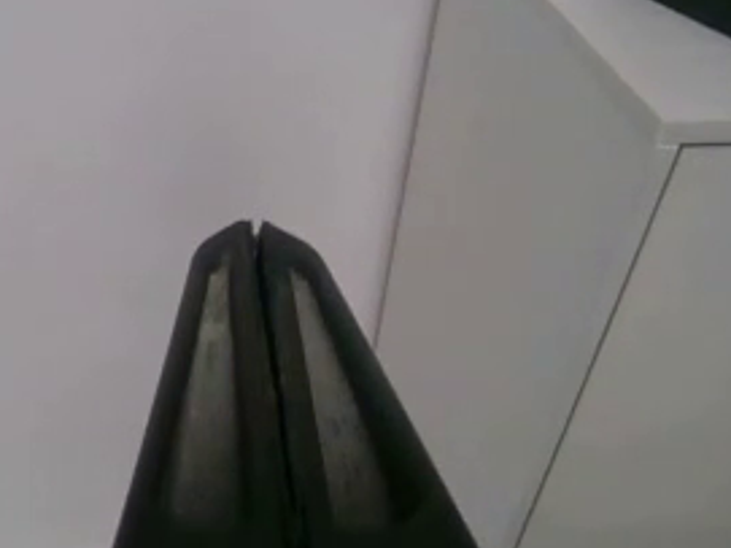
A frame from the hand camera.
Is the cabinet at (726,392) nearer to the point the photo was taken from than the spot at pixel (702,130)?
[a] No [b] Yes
[a]
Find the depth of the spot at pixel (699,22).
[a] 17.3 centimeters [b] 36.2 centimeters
[b]
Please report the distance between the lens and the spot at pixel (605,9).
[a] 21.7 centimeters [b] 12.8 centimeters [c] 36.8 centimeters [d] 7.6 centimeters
[c]
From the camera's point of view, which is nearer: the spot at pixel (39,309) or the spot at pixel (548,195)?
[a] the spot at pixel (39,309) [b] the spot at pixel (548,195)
[b]
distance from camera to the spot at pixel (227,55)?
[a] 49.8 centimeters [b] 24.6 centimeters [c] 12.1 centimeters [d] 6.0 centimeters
[a]
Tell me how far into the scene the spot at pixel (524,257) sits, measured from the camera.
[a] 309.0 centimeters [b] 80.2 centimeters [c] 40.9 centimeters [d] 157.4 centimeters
[c]
